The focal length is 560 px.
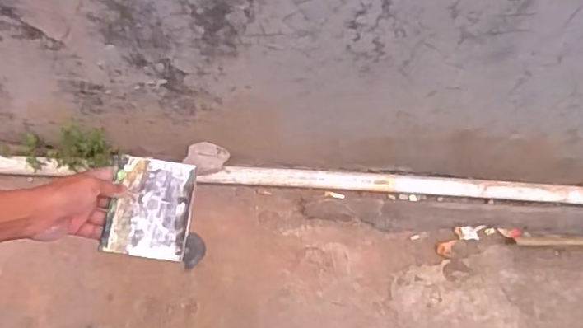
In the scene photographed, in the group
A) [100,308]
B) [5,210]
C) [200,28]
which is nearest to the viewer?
[5,210]

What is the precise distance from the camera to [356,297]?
1.297 m

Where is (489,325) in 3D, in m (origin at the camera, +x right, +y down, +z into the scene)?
(0.451, 0.368, 1.283)

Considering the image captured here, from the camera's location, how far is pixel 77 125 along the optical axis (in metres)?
1.242

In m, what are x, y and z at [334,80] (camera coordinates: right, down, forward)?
(0.082, -0.158, 1.065)

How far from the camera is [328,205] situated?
1.357 m

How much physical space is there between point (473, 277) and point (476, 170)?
0.825 ft

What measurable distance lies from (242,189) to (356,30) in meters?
0.558

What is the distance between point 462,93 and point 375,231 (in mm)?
428

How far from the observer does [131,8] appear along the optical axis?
2.978 ft

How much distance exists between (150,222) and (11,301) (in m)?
0.789

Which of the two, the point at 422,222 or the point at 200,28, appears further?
the point at 422,222

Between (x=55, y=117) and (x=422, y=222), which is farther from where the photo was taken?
(x=422, y=222)

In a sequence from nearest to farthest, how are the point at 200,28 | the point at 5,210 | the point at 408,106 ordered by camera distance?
the point at 5,210 < the point at 200,28 < the point at 408,106

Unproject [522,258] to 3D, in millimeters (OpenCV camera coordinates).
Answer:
(547, 223, 1336)

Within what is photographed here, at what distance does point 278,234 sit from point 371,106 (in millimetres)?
405

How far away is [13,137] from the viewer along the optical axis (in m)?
1.314

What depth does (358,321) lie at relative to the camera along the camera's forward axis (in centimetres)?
127.9

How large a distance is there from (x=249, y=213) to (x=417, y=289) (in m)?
0.430

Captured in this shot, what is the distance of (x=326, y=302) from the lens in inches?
50.92

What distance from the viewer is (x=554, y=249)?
52.81 inches

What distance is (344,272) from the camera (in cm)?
131.8

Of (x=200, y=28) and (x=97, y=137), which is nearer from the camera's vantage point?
(x=200, y=28)
